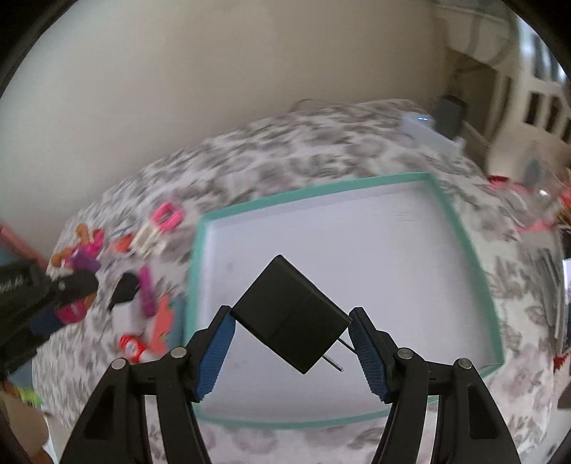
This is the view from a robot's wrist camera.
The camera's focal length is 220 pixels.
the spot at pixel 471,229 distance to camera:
20.1 centimetres
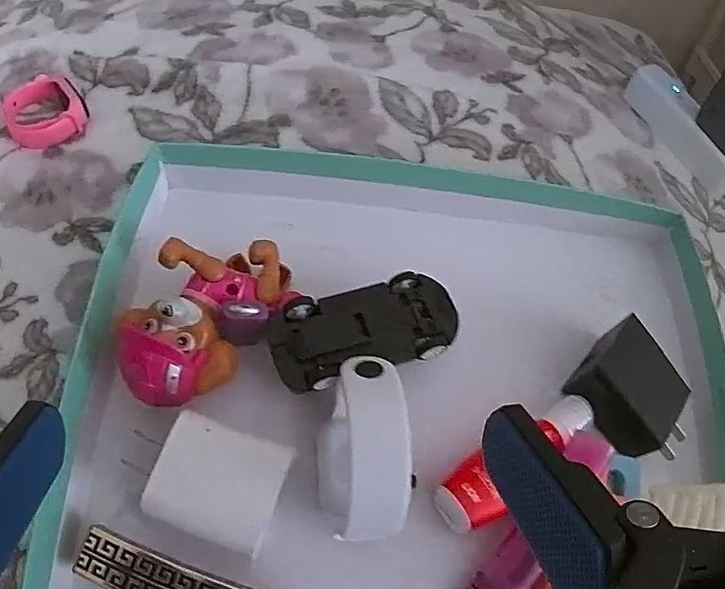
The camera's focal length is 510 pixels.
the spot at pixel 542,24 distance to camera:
39.1 centimetres
